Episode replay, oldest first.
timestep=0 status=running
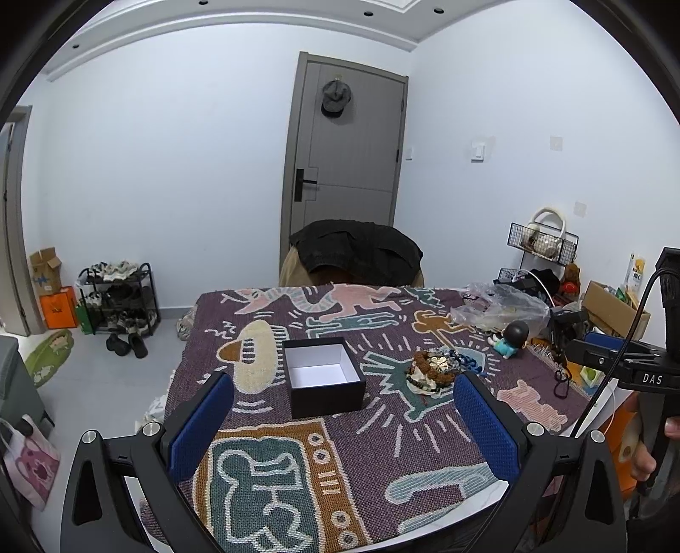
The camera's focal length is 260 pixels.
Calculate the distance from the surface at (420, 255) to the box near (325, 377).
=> About 75.6 cm
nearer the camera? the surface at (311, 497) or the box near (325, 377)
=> The surface at (311, 497)
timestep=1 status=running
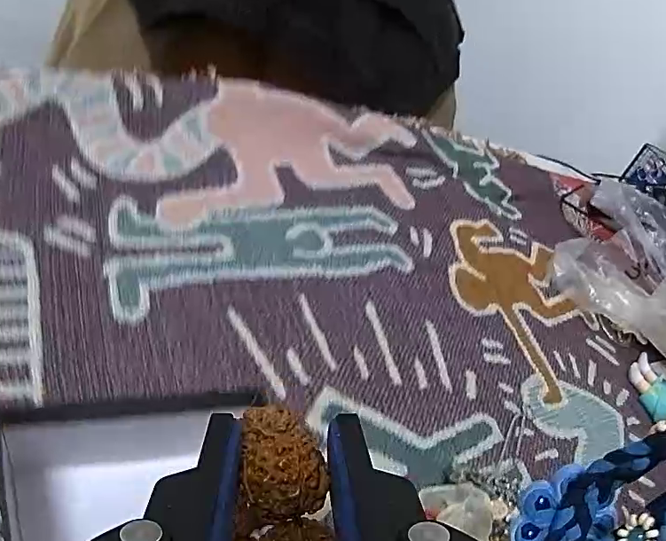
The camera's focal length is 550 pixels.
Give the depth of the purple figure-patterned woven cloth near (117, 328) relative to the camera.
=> About 26.6 cm
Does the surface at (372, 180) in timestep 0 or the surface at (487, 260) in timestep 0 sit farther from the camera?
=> The surface at (372, 180) in timestep 0
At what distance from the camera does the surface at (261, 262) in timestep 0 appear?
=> About 186.0 cm
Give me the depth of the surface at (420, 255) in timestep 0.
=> About 102.2 cm
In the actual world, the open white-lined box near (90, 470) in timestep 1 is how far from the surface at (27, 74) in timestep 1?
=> About 30.2 cm
